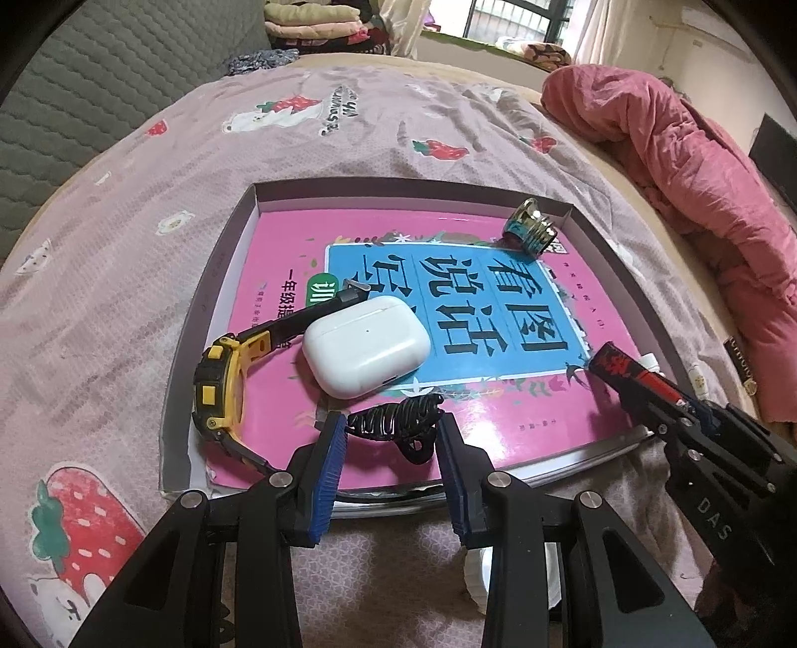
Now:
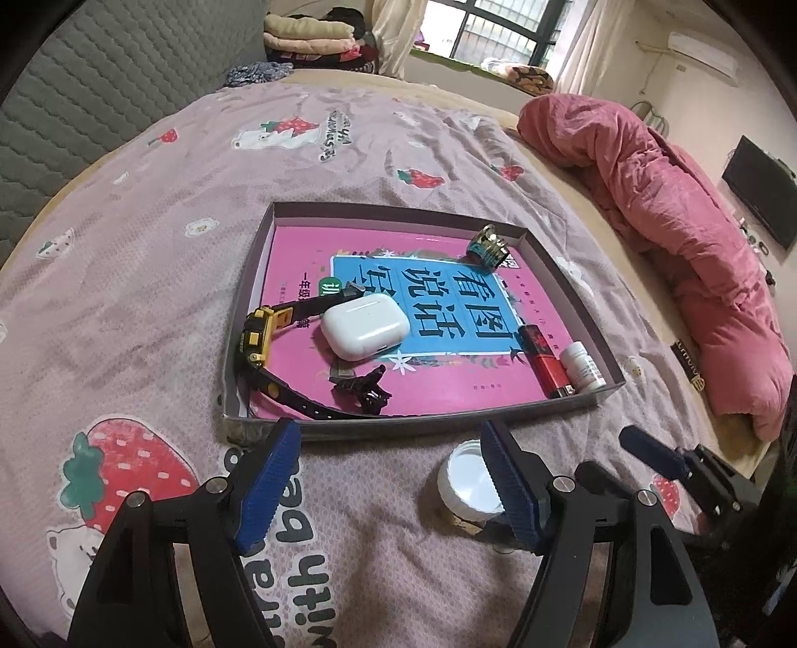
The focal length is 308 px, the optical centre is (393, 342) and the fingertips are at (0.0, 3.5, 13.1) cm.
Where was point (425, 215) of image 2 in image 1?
[448, 188]
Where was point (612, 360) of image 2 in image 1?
[683, 372]
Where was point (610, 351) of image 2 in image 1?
[679, 359]
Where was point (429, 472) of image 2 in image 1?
[453, 554]
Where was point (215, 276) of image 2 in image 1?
[179, 284]
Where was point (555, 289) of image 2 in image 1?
[611, 280]
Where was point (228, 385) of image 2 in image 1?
[169, 446]
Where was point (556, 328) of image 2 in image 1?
[617, 331]
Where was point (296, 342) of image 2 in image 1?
[274, 373]
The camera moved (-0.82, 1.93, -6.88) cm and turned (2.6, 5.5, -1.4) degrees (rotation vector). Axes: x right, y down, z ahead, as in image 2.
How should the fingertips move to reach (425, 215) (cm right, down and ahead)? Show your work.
In image 1: (448, 188)
Lens distortion: too large to triangulate
Depth ≈ 31.4 cm
Right of the camera ≈ 3.5 cm
Down from the camera ≈ -13.9 cm
Offset = (right, down, depth) − fingertips = (3.5, -13.9, 31.4) − (0.0, 3.5, 13.1) = (3.5, -17.4, 18.3) cm
Between the fingers? no
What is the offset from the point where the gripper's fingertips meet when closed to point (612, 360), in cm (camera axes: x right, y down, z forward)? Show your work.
In image 1: (683, 372)
Lens distortion: too large to triangulate
Depth ≈ 23.1 cm
Right of the camera ≈ 20.2 cm
Down from the camera ≈ 1.7 cm
Offset = (right, down, depth) − fingertips = (20.2, 1.7, 23.1) − (0.0, 3.5, 13.1) = (20.2, -1.8, 10.0) cm
Between the fingers? no
